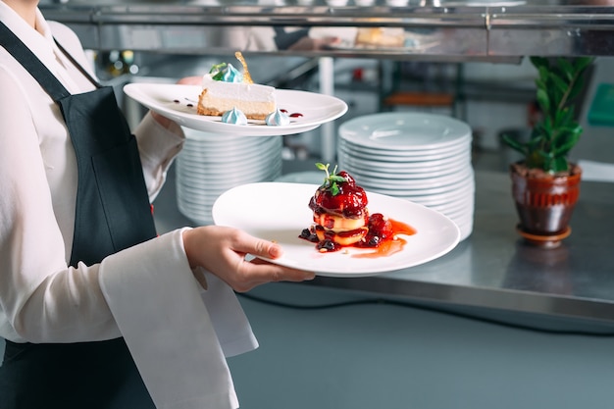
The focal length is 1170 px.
Depth estimate for the dessert plate at (296, 216), please. Give it in m. Number only.
=> 1.61
Tell me how far into the scene the food on plate at (347, 217) sits, measured from the camera. Give it in m. Number only.
=> 1.50
How far is the dessert plate at (296, 216) away from the terracotta planter at (544, 203)? Give it in m. Number only.
=> 0.48
Looking at this photo, what's the depth of the terracotta planter? Give it in m. Number only.
=> 1.88
camera to the spot at pixel (455, 140) distance pls
Give it in m. Number only.
=> 1.88
At what distance from the camera does the spot at pixel (96, 36) appear? Give it in m. Number only.
=> 2.01
How far does the camera sit from the spot at pixel (480, 351)? Give it in m. Number only.
=> 1.91
What's the distance from my viewpoint to the spot at pixel (202, 330)? Give it in m. Number only.
=> 1.47
